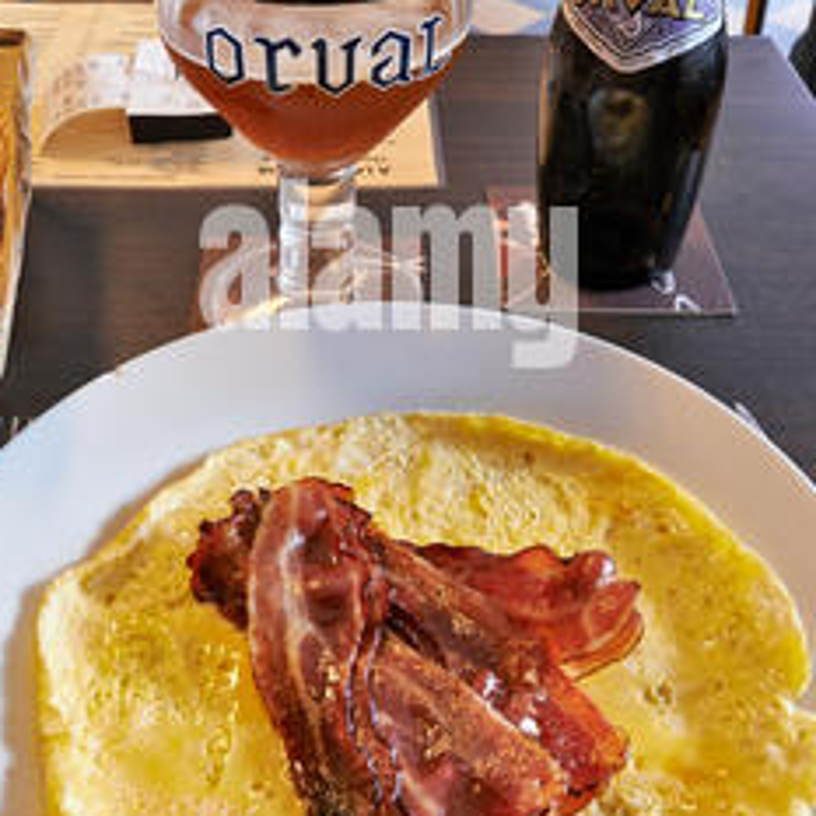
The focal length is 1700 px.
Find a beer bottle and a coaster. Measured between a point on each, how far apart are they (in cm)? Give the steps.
Beer bottle: pixel (646, 19), depth: about 70.0 cm
Coaster: pixel (653, 299), depth: about 72.4 cm
Gap in the image plane: about 11.6 cm
Depth gap = 72.4 - 70.0 = 2.4 cm
Total distance = sqrt(gap in the image plane^2 + depth gap^2) = sqrt(11.6^2 + 2.4^2) = 11.8 cm
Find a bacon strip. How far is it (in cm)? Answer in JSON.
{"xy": [418, 702], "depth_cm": 51.5}
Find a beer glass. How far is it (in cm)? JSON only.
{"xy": [313, 54], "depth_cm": 65.3}
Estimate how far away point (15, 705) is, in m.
0.532
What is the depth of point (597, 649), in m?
0.539
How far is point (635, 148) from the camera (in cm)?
72.8
